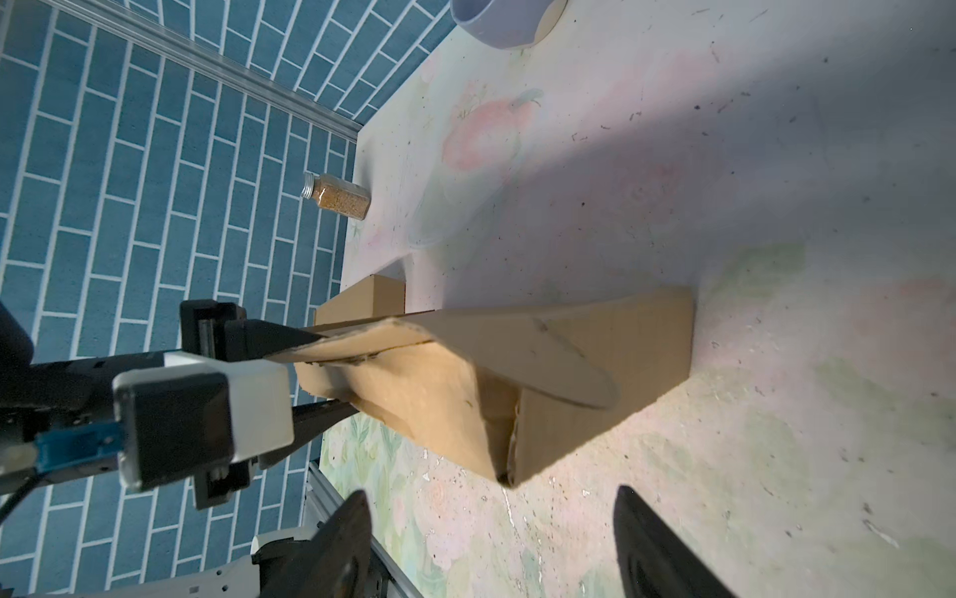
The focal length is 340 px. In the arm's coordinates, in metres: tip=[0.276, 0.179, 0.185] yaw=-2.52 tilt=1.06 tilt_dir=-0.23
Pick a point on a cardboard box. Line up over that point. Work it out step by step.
Cardboard box: at (373, 297)
Going straight down, the gripper lands at: (700, 451)
Offset right in the image ≈ -0.370 m
Offset up in the image ≈ 0.164 m
Image right, in the arm's axes = (cos(yaw), sin(yaw)) = (cos(-2.52), sin(-2.52)) = (-0.813, -0.582)
Image up, in the arm's axes = (-sin(yaw), cos(yaw)) = (0.582, -0.813)
Move = offset right * image right + offset up * image up = -0.370 * (-0.813, -0.582) + 0.164 * (0.582, -0.813) = (0.396, 0.082) m
Target = tip + move = (0.276, 0.179) + (0.396, 0.082) = (0.672, 0.261) m
Distance to move = sqrt(0.396^2 + 0.082^2) = 0.404 m
Lined up before the move (within 0.02 m)? 0.404 >= 0.02, so no
